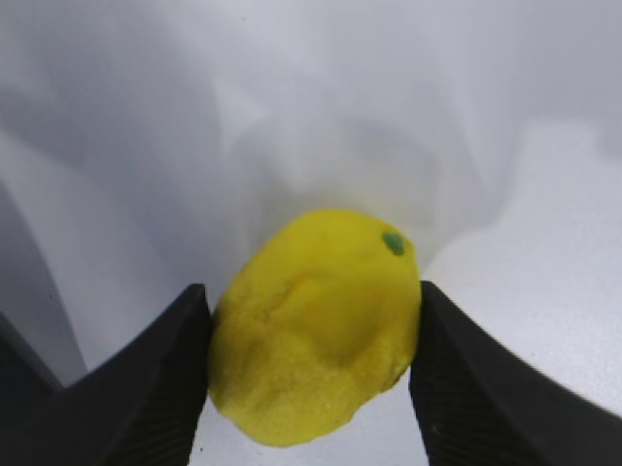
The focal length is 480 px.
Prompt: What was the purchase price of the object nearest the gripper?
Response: The photo cannot show that.

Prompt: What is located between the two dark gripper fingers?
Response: A yellow, lemon-like object.

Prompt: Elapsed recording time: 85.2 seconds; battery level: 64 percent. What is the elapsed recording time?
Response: The elapsed recording time is 85.2 seconds.

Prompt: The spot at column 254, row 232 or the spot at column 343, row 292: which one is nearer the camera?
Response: the spot at column 343, row 292

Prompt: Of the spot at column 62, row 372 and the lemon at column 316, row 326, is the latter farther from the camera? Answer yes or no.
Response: no

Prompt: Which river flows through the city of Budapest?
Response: The Danube flows through Budapest.

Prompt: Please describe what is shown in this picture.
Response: A yellow, lemon-like object with a small green spot is positioned between two dark gripper fingers against a blurry white and grey background.

